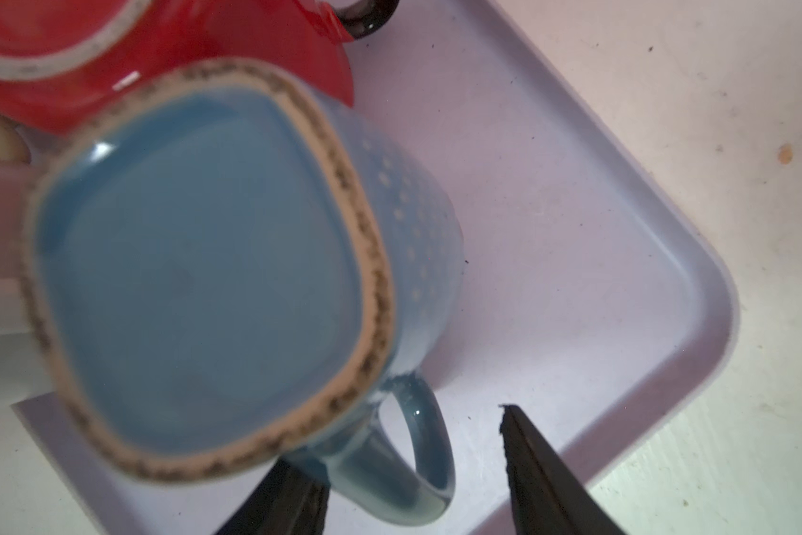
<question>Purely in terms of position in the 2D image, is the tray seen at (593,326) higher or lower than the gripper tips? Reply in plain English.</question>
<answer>In the 2D image, the tray seen at (593,326) appears higher than the gripper tips.</answer>
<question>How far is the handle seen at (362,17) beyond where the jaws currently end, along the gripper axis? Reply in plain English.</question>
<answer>The handle seen at (362,17): 9.9 cm.</answer>
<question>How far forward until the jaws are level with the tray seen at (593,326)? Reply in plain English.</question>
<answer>Roughly 4.6 cm.</answer>
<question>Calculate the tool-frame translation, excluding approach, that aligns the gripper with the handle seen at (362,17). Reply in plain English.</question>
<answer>Go 2.1 cm left and 10.8 cm up.</answer>
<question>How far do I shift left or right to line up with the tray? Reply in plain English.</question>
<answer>7.7 cm right to line up with the tray.</answer>
